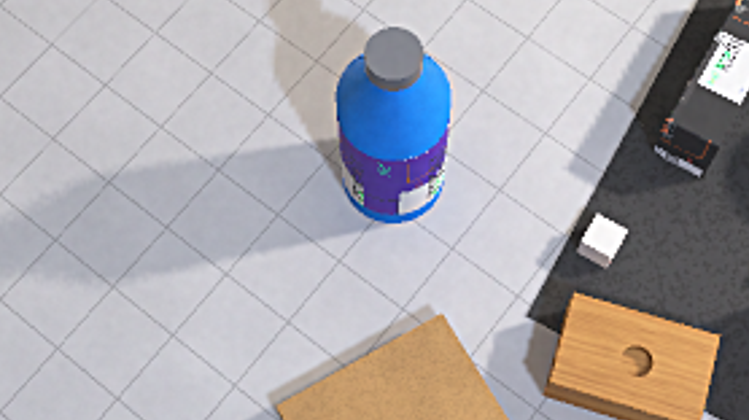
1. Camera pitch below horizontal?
69 deg
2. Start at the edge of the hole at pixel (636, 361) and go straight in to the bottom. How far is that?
0.6 cm
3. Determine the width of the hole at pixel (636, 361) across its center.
1.8 cm
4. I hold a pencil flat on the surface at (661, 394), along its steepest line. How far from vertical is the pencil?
90 deg
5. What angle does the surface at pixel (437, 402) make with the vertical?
90 deg
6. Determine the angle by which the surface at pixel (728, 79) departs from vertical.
90 deg
